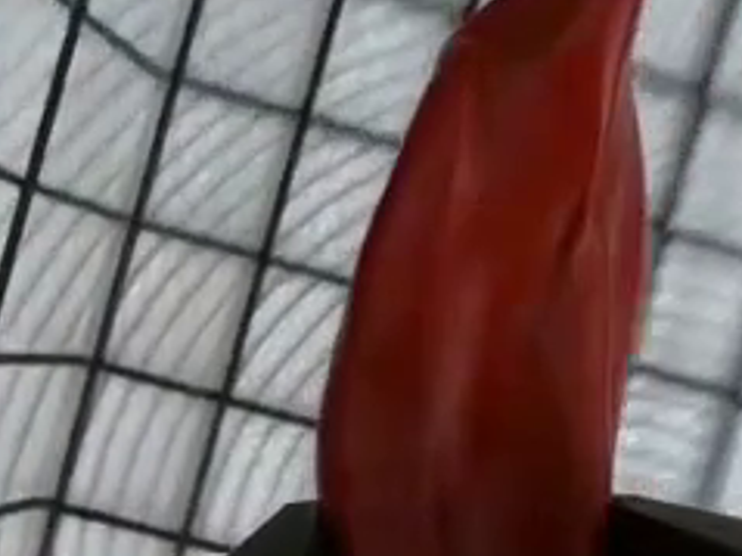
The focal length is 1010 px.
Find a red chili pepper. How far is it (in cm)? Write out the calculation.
Location: (488, 337)
Endpoints: (325, 405), (617, 422)
Size in the image = √((617 - 325)² + (422 - 405)²) = 292 px
True size ≈ 2.8 cm
Distance = focal length × true size / size in the image = 1010 × 2.8 / 292 = 9.7 cm
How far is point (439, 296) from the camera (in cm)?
9.6
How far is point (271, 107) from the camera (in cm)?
18.9
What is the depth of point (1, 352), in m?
0.19
